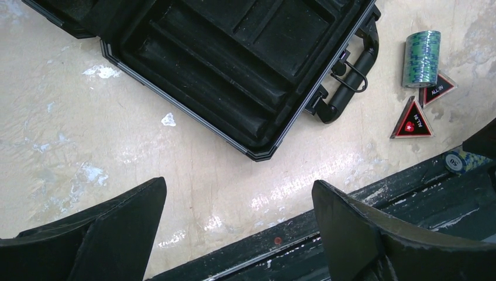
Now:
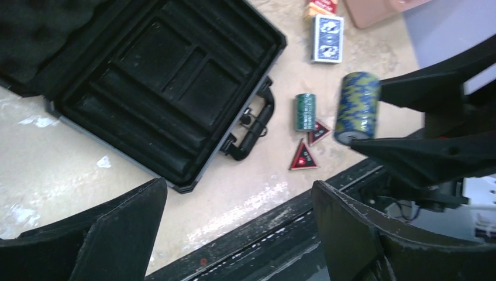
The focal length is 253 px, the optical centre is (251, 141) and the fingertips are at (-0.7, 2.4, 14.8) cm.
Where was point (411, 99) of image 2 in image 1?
out of view
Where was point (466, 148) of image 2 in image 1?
out of view
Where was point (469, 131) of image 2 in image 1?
out of view
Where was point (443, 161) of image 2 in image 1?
out of view
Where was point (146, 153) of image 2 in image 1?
[215, 110]
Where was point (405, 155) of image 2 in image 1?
out of view
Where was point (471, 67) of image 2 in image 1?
out of view
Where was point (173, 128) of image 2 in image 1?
[246, 80]
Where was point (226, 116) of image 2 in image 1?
[315, 63]
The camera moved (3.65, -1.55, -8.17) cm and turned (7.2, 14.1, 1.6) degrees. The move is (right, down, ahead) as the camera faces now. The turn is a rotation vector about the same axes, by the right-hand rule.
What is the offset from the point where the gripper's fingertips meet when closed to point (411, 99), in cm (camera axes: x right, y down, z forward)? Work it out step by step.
Match in image 1: out of view, so can't triangulate
Depth ≈ 26.4 cm
Right of the camera ≈ 16.9 cm
Down from the camera ≈ -4.5 cm
Offset = (right, down, depth) - fingertips = (16.9, -4.5, 26.4) - (-0.7, 2.4, 14.8) = (17.6, -6.9, 11.6) cm
Between the fingers? no
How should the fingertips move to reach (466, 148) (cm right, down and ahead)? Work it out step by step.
Match in image 1: out of view, so can't triangulate
Depth ≈ 18.7 cm
Right of the camera ≈ 16.1 cm
Down from the camera ≈ 0.5 cm
Offset = (right, down, depth) - fingertips = (16.1, 0.5, 18.7) - (-0.7, 2.4, 14.8) = (16.8, -1.9, 3.9) cm
Between the fingers? no
